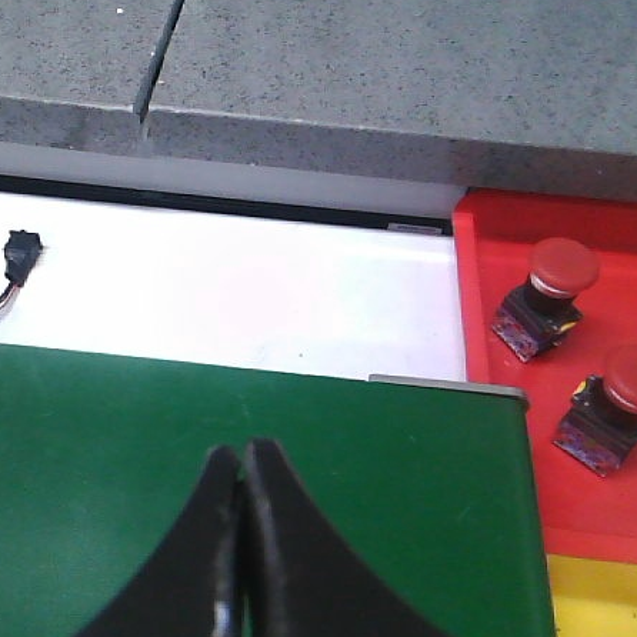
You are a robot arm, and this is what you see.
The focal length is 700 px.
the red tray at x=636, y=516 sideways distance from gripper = 210 mm right
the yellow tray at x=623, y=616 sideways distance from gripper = 188 mm right
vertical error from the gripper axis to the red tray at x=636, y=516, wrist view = 168 mm down
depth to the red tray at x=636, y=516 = 382 mm
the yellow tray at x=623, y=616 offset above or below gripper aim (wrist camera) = 196 mm down
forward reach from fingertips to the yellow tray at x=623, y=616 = 180 mm
